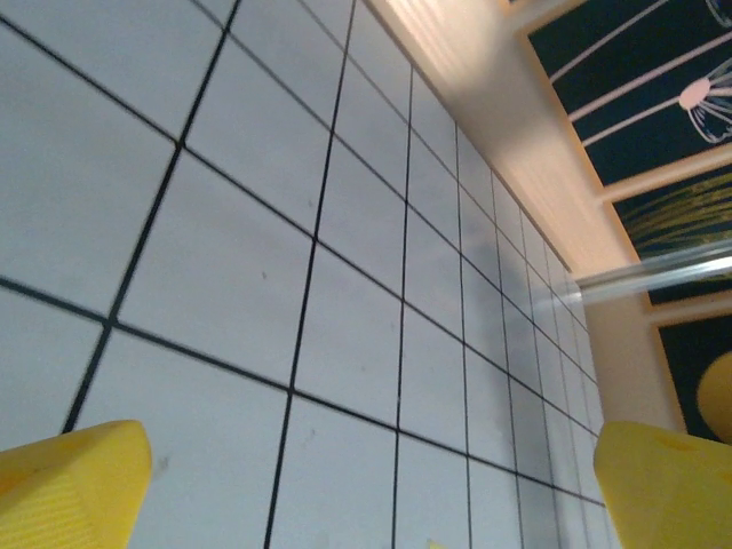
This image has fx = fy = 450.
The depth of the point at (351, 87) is 38.6 centimetres.
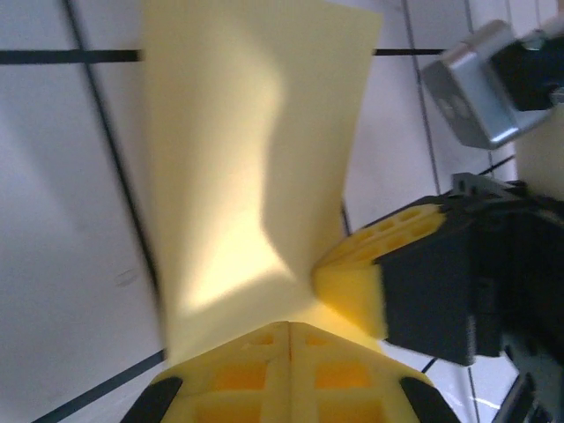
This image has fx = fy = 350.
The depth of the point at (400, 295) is 13.3 centimetres.
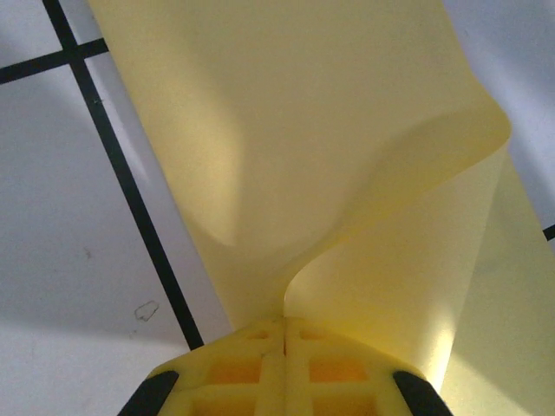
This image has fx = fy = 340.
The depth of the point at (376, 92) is 10.2 centimetres.
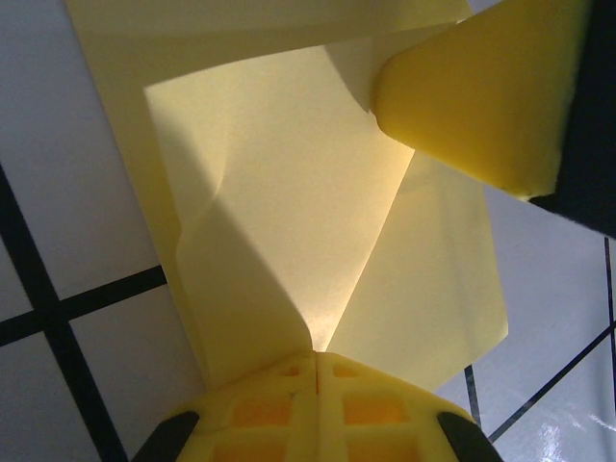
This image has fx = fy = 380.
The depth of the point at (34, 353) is 6.6 centimetres.
